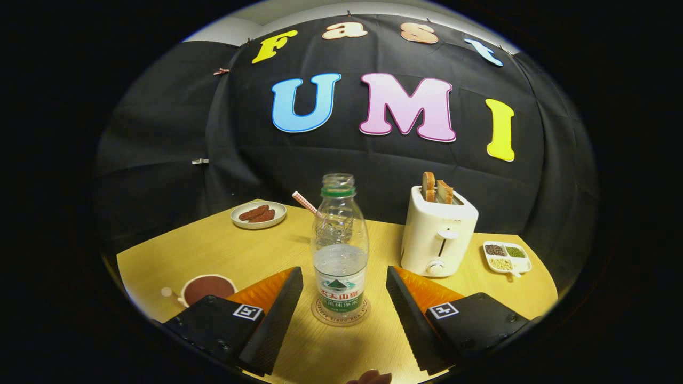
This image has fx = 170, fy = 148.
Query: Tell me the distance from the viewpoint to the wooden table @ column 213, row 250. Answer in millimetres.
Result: The camera is 330 mm from the wooden table @ column 213, row 250.
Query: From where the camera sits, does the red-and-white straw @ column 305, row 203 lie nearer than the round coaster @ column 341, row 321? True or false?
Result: False
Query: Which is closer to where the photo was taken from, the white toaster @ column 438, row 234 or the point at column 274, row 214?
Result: The white toaster @ column 438, row 234 sits closer.
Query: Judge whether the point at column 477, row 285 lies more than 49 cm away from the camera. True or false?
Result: False
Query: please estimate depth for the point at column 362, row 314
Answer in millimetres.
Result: Looks like 191 mm.
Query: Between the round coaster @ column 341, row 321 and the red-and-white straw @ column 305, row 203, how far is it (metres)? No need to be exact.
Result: ~0.25 m
